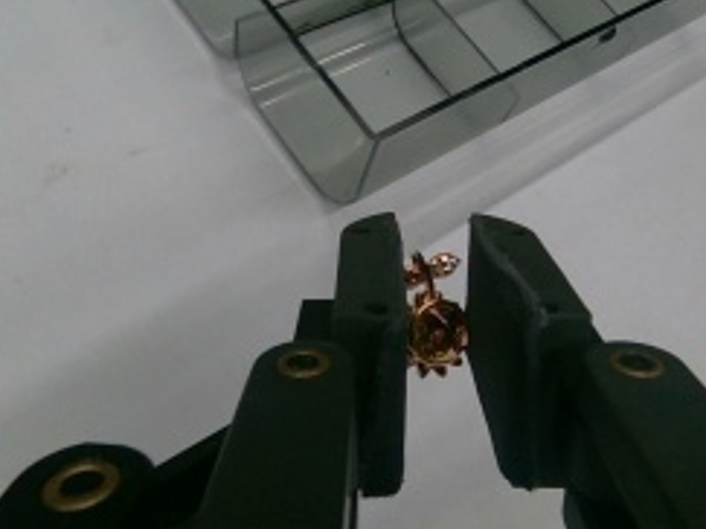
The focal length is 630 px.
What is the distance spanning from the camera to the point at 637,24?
0.196m

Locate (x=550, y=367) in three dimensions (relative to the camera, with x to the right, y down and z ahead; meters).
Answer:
(0.026, 0.013, 0.080)

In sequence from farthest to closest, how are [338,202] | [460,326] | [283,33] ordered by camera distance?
[338,202] → [283,33] → [460,326]

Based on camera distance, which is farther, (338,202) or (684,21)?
(684,21)

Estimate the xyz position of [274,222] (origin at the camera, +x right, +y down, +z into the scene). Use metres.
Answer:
(-0.022, -0.012, 0.185)

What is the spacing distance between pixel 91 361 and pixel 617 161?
0.179 metres

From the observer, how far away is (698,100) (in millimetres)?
239

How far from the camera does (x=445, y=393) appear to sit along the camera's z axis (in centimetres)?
17.3

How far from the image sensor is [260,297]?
17.4 cm

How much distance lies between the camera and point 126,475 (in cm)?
6.2

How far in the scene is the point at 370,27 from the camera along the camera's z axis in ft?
0.722

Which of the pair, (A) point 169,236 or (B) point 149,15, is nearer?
(A) point 169,236

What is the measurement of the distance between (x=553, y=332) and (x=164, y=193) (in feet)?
0.442

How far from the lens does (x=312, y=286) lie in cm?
17.8

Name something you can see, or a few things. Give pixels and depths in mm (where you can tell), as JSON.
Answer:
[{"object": "clear compartment box", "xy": [457, 27]}, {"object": "small gold rose-shaped trinket", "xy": [434, 326], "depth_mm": 109}]

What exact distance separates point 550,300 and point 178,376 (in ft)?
0.362

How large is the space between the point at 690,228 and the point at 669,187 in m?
0.016

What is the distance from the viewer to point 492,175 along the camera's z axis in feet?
0.673
